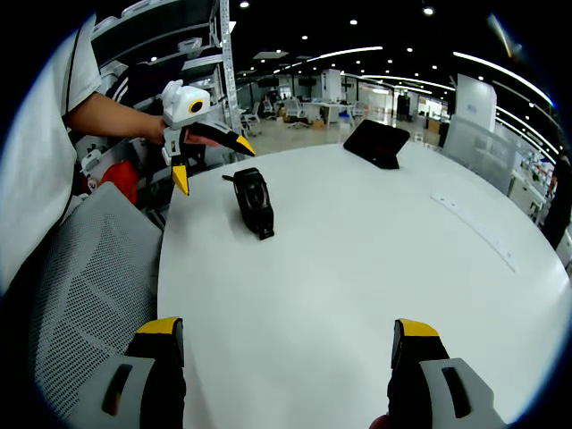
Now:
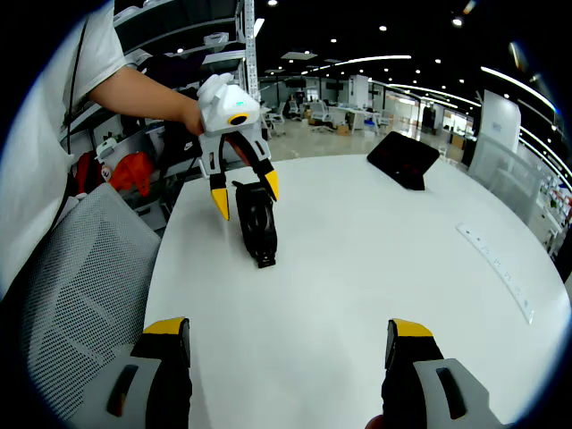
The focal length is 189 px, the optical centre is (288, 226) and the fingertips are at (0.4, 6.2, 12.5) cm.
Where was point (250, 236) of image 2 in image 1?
[249, 213]
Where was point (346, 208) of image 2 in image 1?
[328, 189]
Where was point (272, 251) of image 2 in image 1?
[270, 225]
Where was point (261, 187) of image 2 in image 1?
[254, 171]
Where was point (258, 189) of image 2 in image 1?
[252, 172]
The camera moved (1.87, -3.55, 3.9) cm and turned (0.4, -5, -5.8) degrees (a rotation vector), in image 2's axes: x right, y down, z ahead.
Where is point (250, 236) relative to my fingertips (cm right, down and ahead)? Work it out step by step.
Match in image 1: (249, 213)
Lens distortion: small
Corrected for the turn = (249, 213) rotated by (-0.4, 5, 5.8) degrees = (267, 212)
Parallax in y = 212 − 236 = -24 px
Pixels from centre = 212 − 226 = -14 px
Depth = (focal length × move down − pixels from centre × move ahead) / parallax = (189 × (-3.55) − (-14) × 3.9) / (-24) = (-670.95 − (-54.6)) / (-24) = -616.35 / (-24) = 25.7 cm
Right of the camera = (x − centre x) × depth / focal length = (250 − 288) × 25.7 / 189 = -5.2 cm
Down from the camera = (y − centre y) × depth / focal length = (236 − 226) × 25.7 / 189 = 1.4 cm
Offset = (right, down, depth) − fingertips = (-5.2, 1.4, 25.7) − (0.4, 6.2, 12.5) = (-5.6, -4.8, 13.2) cm
Is that point where the fingertips would close? no
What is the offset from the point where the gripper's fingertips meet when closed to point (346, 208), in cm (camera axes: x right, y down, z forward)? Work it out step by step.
Match in image 1: (328, 189)
Lens distortion: too large to triangulate
Estimated depth ≈ 35.2 cm
Right of the camera ≈ 11.1 cm
Down from the camera ≈ -3.5 cm
Offset = (right, down, depth) − fingertips = (11.1, -3.5, 35.2) − (0.4, 6.2, 12.5) = (10.7, -9.7, 22.7) cm
Is that point where the fingertips would close? no
